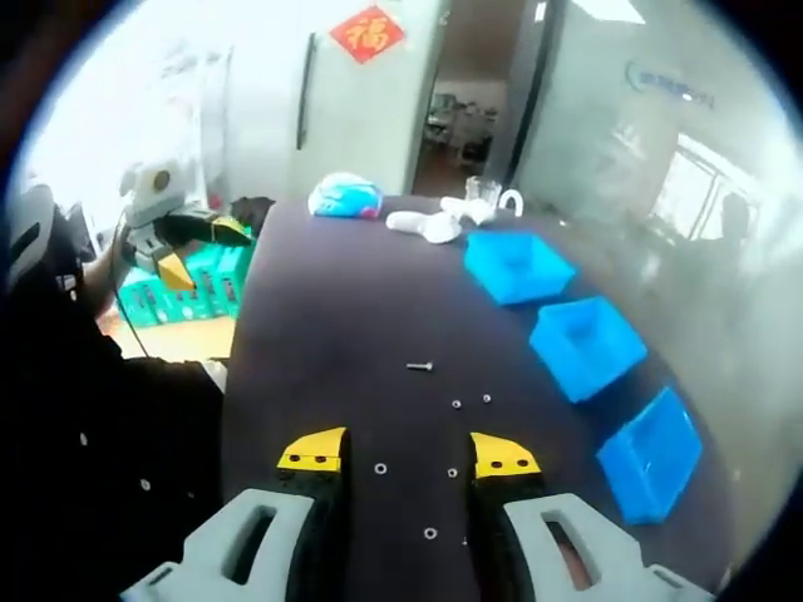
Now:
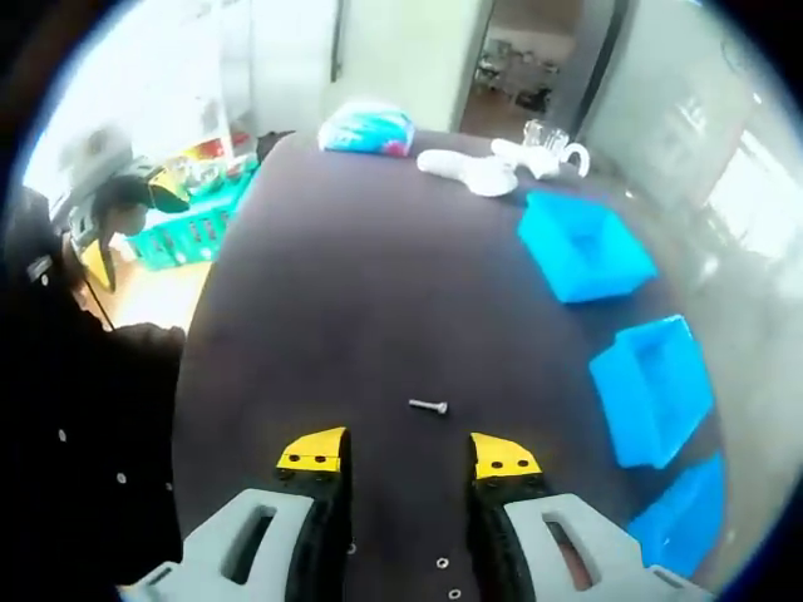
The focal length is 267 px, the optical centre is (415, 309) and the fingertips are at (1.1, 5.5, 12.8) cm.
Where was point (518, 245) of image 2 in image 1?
[466, 273]
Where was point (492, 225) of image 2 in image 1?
[445, 262]
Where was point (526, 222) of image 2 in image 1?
[469, 255]
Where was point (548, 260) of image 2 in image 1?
[488, 278]
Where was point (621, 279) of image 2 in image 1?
[548, 282]
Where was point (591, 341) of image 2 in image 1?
[528, 327]
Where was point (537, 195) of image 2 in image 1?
[476, 234]
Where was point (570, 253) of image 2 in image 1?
[503, 271]
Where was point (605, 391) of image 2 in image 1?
[544, 355]
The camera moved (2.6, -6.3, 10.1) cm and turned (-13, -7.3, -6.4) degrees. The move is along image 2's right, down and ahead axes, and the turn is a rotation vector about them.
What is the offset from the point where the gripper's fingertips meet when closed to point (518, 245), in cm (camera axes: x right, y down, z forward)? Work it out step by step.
Same point in image 1: (466, 273)
Lens distortion: too large to triangulate
Depth by eye ≈ 27.7 cm
Right of the camera ≈ 11.6 cm
Down from the camera ≈ -7.3 cm
Offset = (right, down, depth) - fingertips = (11.6, -7.3, 27.7) - (1.1, 5.5, 12.8) = (10.5, -12.8, 14.9) cm
Between the fingers? no
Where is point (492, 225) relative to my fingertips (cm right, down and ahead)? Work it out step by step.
Same point in image 1: (445, 262)
Lens distortion: too large to triangulate
Depth by eye ≈ 28.8 cm
Right of the camera ≈ 8.9 cm
Down from the camera ≈ -9.8 cm
Offset = (right, down, depth) - fingertips = (8.9, -9.8, 28.8) - (1.1, 5.5, 12.8) = (7.8, -15.3, 16.0) cm
Between the fingers? no
